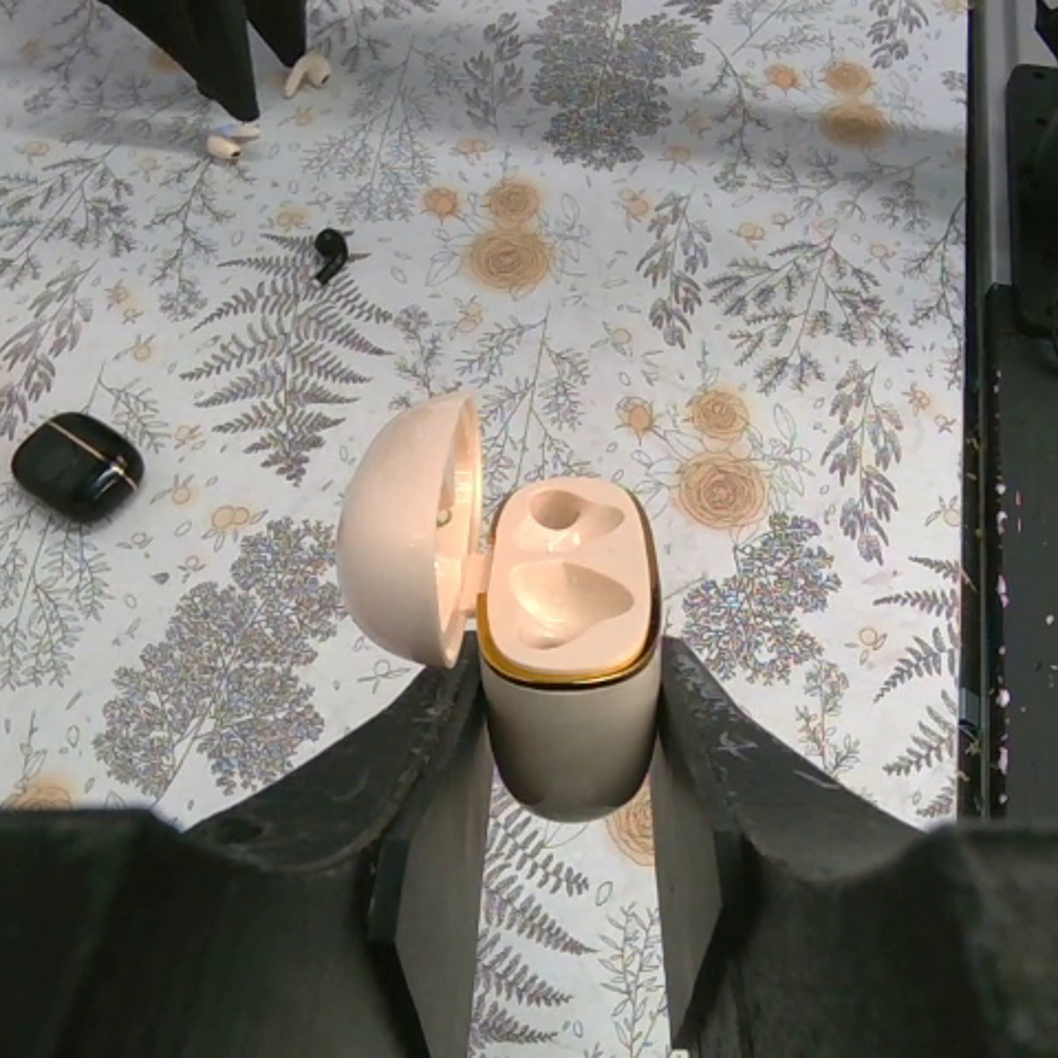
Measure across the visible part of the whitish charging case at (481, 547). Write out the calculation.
True size ≈ 5.3 cm
Edge pixels: (379, 435), (653, 734)
Apparent size = √((653 - 379)² + (734 - 435)²) = 406 px
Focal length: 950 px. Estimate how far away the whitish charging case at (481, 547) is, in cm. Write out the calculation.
Distance = focal length × true size / apparent size = 950 × 5.3 / 406 = 12.4 cm
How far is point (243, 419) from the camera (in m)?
0.447
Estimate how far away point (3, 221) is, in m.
0.505
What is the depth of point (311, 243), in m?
0.498
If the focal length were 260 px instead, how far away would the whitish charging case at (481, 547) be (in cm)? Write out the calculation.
Distance = focal length × true size / apparent size = 260 × 5.3 / 406 = 3.4 cm
